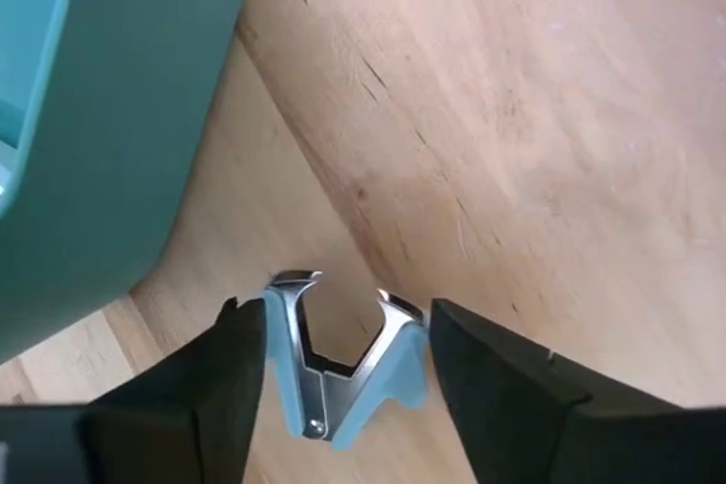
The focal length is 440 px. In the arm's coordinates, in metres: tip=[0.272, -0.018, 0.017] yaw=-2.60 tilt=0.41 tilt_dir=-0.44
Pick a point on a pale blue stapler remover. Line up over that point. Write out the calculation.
Pale blue stapler remover: at (332, 391)
Going straight down, the gripper lands at: (366, 305)
Gap right in the image ≈ -0.008 m
Gap up in the image ≈ -0.023 m
Image right, in the arm's axes = (cos(yaw), sin(yaw)) = (cos(-2.60), sin(-2.60)) = (-0.857, -0.516)
Image up, in the arm's axes = (-sin(yaw), cos(yaw)) = (0.516, -0.857)
Move = gap right × image right + gap up × image up = -0.008 × (-0.857, -0.516) + (-0.023) × (0.516, -0.857) = (-0.005, 0.024) m
New position = tip + move = (0.272, -0.018) + (-0.005, 0.024) = (0.267, 0.006) m
Length of the move = √((-0.005)² + 0.024²) = 0.025 m
Lined up before moving (within 0.02 m)? 0.025 ≥ 0.02, so no
